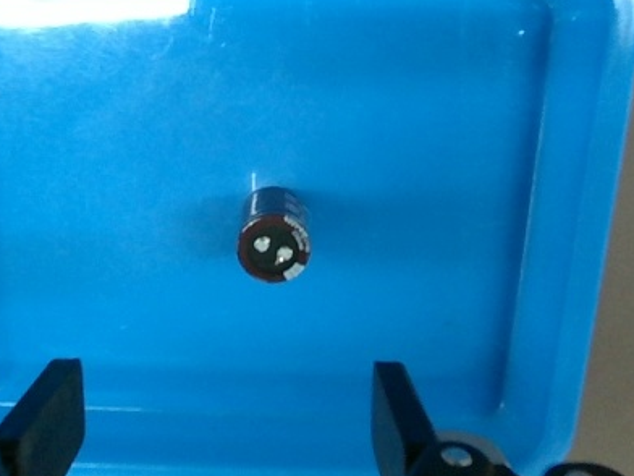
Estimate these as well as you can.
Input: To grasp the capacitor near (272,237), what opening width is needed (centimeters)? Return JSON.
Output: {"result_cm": 2.8}
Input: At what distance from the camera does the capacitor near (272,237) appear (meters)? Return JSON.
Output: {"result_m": 0.259}
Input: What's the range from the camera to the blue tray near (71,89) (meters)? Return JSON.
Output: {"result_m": 0.289}
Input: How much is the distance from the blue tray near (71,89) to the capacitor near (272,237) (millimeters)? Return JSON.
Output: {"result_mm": 117}
